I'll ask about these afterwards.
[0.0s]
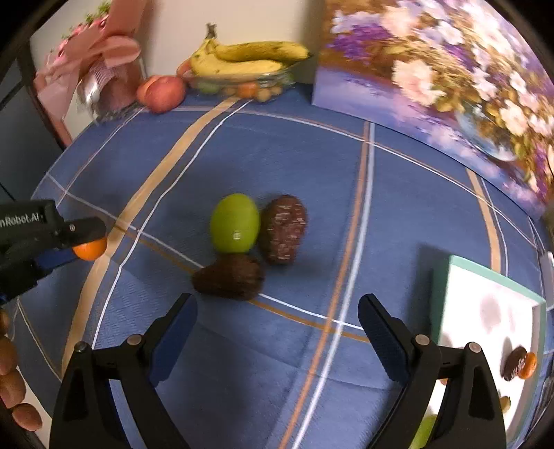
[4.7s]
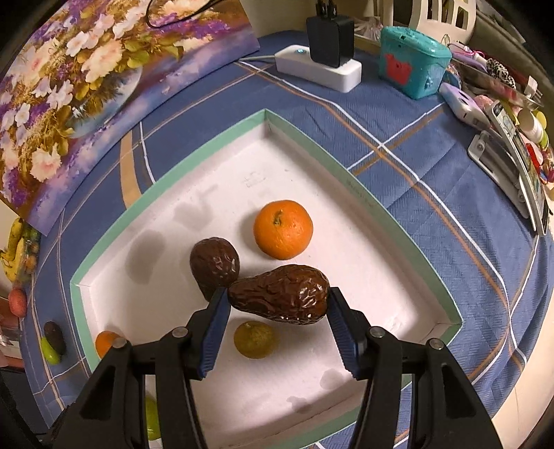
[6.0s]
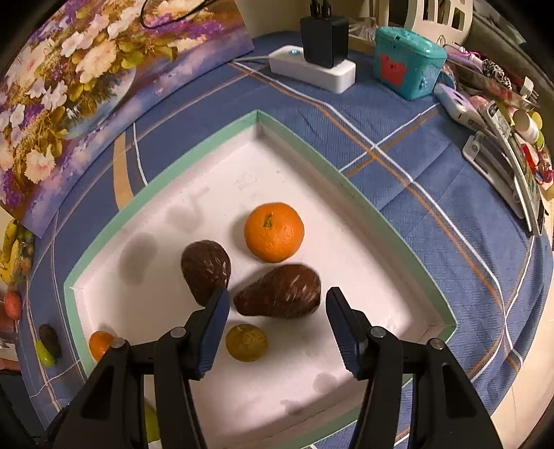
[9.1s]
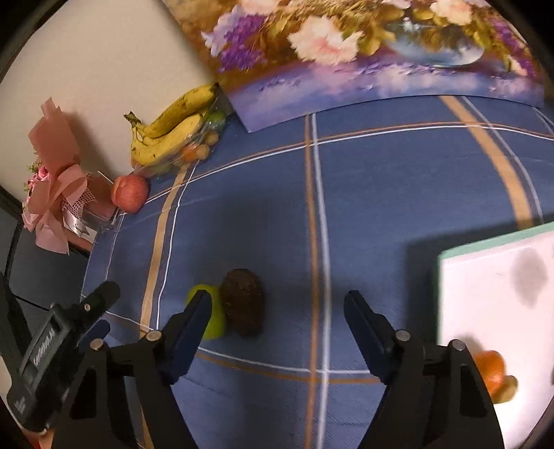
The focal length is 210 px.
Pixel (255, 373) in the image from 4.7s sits 130 mm from the camera.
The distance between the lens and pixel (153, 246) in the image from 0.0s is 178 mm.
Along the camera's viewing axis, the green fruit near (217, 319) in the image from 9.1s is 165 mm out.
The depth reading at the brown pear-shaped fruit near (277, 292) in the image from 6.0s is 116 mm.
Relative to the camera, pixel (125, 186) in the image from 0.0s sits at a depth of 216 mm.
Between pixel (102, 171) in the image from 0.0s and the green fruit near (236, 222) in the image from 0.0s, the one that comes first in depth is the green fruit near (236, 222) in the image from 0.0s.
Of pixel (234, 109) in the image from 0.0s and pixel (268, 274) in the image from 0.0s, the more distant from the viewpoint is pixel (234, 109) in the image from 0.0s.
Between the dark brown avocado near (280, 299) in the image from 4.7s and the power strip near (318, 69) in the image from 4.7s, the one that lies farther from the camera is the power strip.
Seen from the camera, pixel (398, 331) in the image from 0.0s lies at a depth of 71 mm.
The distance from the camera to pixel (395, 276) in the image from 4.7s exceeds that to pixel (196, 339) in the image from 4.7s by 63 mm.
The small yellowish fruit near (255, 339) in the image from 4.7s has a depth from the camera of 118 mm.
